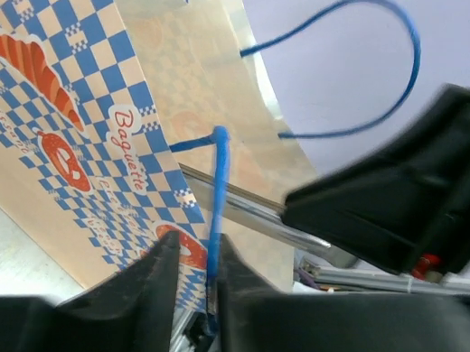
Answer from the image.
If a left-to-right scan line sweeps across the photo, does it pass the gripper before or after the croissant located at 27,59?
after

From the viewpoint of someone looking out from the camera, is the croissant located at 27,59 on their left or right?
left

